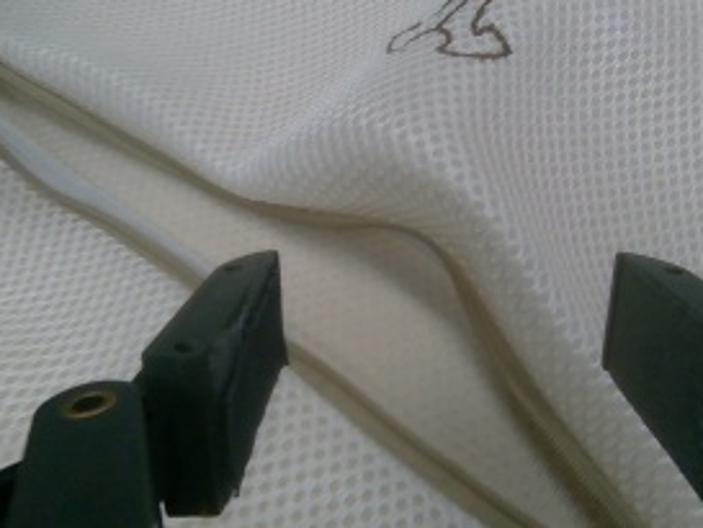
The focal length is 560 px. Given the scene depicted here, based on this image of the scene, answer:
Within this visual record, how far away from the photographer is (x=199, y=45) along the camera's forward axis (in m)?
0.221

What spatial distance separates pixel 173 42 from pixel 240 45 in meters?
0.026

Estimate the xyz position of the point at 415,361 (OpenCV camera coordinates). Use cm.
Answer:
(1.8, 2.7, 15.7)

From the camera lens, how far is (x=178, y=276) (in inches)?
6.88

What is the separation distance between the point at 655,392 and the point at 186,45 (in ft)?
0.675

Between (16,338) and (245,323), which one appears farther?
(16,338)

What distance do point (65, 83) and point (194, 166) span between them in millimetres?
58

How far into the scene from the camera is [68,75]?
0.200 meters

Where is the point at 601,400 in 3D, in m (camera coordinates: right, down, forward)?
(0.058, 0.032, 0.127)

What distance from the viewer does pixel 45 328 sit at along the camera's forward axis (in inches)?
6.75

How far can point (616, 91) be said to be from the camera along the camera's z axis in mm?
171

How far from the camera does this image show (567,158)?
16.7cm

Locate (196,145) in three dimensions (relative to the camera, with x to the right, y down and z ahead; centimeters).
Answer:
(-5.1, -4.0, 19.0)

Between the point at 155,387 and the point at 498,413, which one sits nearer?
the point at 155,387

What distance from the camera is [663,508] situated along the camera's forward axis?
12.6 cm

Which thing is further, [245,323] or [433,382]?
[433,382]

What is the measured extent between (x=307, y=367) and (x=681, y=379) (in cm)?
10.1

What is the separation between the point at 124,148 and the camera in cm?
20.0

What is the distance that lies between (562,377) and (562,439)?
18 mm

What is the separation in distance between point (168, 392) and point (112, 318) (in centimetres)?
11.3

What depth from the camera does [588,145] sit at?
0.168 metres
